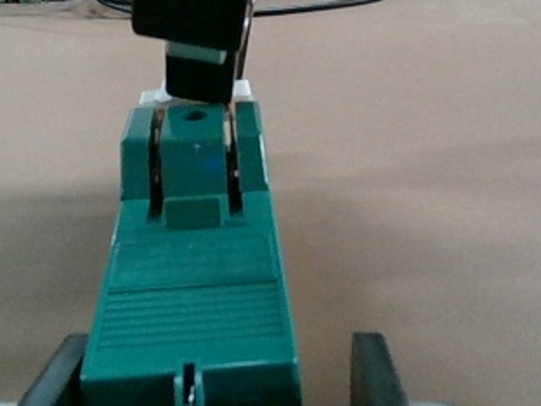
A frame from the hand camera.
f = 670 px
Tell me how far it is between the point at (264, 394) and the switch seen at (193, 320). Use inches. Return JSON. Answer: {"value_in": 0.9}
Tell me the distance from the viewpoint to the switch seen at (193, 320). Use inches. Return JSON. Answer: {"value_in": 5.8}
Depth of the point at (82, 80) from the viewer, in inches? Return JSON. Answer: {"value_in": 15.7}
Checking: how far is the point at (170, 235) from my camera right now, in inches? Return JSON. Answer: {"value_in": 6.9}
Tell me the distance from the viewpoint to the point at (2, 365). Use inches. Return JSON. Answer: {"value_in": 7.2}
Is the point at (264, 394) nearer the camera than the point at (193, 261), or is it the reverse? Return JSON. Answer: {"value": "point at (264, 394)"}
